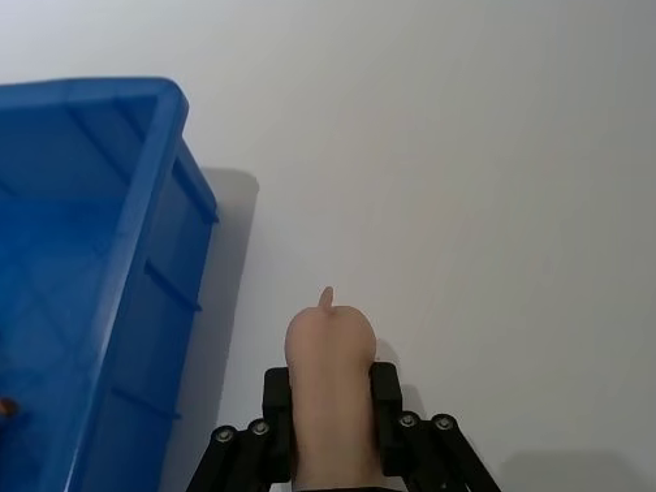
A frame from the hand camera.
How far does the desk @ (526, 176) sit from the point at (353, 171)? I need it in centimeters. 8.2 centimeters
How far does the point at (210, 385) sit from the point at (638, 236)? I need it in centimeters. 19.2 centimeters
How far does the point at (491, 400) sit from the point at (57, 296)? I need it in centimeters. 20.1 centimeters
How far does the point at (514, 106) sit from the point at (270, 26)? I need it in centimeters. 15.7 centimeters
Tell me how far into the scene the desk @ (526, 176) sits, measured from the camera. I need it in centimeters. 24.2 centimeters
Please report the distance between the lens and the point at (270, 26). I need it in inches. 12.6 inches
